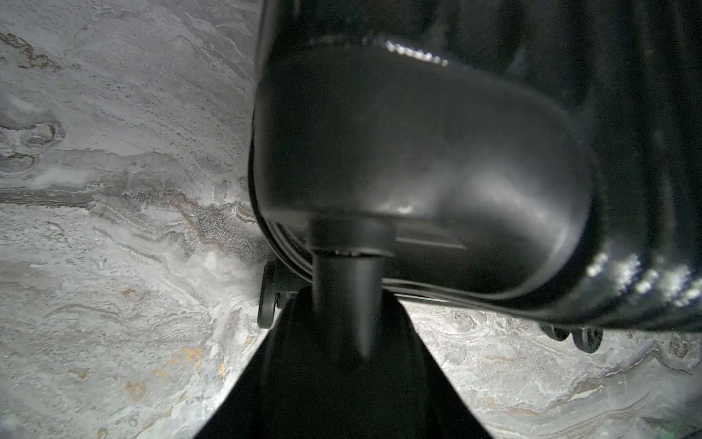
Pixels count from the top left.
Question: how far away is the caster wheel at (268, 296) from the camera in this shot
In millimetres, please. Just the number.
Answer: 204

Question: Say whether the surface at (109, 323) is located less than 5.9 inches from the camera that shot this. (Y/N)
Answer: N.

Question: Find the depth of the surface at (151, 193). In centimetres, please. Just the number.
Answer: 22.0

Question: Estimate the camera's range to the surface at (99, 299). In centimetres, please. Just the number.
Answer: 20.2

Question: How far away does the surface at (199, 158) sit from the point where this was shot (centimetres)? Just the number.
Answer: 23.4

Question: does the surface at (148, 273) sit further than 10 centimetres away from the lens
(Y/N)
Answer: Y.

